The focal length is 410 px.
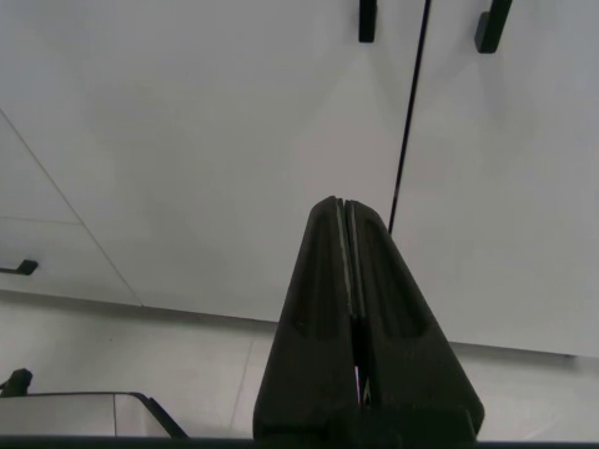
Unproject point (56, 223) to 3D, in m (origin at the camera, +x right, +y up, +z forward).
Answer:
(-0.302, 0.001, 0.509)

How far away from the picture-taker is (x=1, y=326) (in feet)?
2.564

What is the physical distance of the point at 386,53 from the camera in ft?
0.860

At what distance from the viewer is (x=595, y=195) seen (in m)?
0.332

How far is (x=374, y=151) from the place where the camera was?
33.2cm

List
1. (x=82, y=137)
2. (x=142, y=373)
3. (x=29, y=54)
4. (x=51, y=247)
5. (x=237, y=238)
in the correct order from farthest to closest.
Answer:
(x=142, y=373), (x=51, y=247), (x=237, y=238), (x=82, y=137), (x=29, y=54)

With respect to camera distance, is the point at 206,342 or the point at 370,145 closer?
the point at 370,145

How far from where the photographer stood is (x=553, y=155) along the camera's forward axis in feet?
1.010

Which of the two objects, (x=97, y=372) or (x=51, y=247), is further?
(x=97, y=372)

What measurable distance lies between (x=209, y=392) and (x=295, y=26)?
1.981ft

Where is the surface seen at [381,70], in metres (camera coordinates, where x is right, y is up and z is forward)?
(0.056, 0.106, 0.273)

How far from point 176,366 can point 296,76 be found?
58.9 cm

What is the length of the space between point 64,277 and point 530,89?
0.669m

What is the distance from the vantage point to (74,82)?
0.324m

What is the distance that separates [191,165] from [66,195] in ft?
0.579

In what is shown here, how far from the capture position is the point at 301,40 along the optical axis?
0.868 ft

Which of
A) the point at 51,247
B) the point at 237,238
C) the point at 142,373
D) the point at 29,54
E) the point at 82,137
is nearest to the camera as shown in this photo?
the point at 29,54

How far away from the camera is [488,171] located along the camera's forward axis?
330 mm

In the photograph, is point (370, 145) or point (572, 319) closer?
point (370, 145)

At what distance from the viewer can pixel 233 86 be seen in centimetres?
30.2

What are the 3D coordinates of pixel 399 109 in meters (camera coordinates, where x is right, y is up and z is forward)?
(0.075, 0.086, 0.295)

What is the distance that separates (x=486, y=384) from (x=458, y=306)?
0.232m

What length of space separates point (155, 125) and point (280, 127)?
0.109 meters
